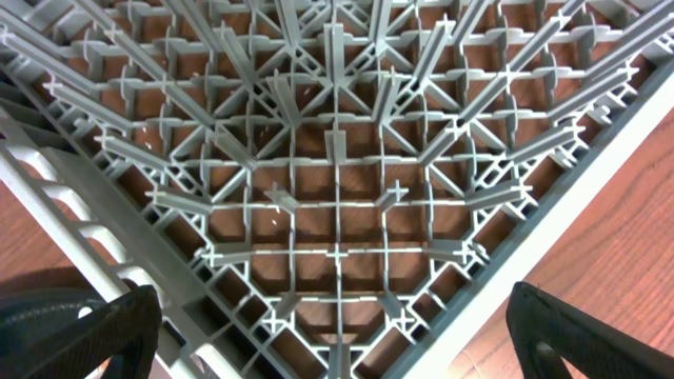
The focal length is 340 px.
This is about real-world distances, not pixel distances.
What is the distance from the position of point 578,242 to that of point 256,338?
283mm

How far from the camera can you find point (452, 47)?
0.31 metres

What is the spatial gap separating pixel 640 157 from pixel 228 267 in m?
0.37

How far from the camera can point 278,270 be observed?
292 millimetres

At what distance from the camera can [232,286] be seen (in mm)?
286

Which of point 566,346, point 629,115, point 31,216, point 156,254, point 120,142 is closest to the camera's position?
point 566,346

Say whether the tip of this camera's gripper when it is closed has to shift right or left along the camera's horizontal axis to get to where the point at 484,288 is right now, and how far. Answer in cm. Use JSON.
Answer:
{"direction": "right", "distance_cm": 11.5}

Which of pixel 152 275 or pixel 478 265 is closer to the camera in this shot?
pixel 152 275

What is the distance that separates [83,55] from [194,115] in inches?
5.43

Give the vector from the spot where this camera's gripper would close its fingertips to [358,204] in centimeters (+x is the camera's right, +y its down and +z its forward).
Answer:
(2.1, -2.1, 19.3)

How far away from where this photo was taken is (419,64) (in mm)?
272

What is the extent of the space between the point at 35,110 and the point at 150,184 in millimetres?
131

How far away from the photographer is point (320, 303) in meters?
0.29

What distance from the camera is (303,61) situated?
0.31 m

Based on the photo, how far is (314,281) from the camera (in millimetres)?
290

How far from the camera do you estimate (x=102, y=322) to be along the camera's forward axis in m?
0.07

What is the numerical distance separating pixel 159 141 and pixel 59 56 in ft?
0.43

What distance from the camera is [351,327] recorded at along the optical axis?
28.5 centimetres

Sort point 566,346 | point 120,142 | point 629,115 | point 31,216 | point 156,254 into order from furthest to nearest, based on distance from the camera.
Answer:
point 31,216 > point 629,115 > point 156,254 > point 120,142 > point 566,346

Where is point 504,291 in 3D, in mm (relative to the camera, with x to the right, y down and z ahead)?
(130, 78, 259)

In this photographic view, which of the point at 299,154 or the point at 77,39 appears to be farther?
the point at 77,39

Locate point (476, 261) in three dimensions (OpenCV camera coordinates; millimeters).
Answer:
(117, 61, 281)

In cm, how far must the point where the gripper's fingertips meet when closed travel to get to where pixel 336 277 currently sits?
20.0

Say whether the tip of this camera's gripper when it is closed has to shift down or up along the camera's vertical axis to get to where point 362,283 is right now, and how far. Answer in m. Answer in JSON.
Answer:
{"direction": "down", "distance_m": 0.046}

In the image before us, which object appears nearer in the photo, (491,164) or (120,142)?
(120,142)

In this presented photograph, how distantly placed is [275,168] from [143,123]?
12.3 cm

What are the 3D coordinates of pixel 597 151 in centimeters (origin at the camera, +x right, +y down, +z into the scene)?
(21.5, -3.0, 27.7)
